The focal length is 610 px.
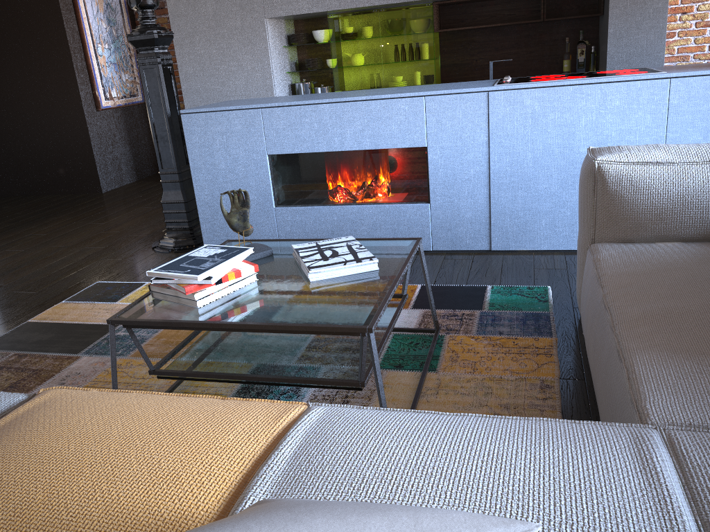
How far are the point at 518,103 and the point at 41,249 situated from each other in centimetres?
319

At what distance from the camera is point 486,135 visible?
119 inches

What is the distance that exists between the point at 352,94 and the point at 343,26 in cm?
256

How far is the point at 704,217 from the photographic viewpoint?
193 cm

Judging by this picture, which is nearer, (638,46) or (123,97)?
(638,46)

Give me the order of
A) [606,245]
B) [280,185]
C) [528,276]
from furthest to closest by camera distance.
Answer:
[280,185] > [528,276] > [606,245]

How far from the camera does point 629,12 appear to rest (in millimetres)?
4676

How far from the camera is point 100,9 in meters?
5.85

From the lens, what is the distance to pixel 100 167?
19.5ft

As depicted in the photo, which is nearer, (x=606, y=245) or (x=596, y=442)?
(x=596, y=442)

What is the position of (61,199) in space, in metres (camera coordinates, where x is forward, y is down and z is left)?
(5.86, -0.68, 2.80)

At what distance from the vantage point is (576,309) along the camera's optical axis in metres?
2.47

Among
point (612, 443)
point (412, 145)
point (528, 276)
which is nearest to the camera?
point (612, 443)

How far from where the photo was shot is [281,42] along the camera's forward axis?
5.76 metres

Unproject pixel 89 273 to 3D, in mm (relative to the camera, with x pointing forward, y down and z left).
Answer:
(3513, 23, 1519)

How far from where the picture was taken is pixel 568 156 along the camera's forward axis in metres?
2.97

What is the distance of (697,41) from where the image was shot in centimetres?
523

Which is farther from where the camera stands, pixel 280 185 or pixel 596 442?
pixel 280 185

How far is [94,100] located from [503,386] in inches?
208

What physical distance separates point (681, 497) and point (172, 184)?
3.41 metres

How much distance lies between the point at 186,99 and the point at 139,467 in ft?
17.5

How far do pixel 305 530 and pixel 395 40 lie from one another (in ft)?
17.8

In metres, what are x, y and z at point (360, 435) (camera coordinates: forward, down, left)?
(1.10, 0.30, -0.01)
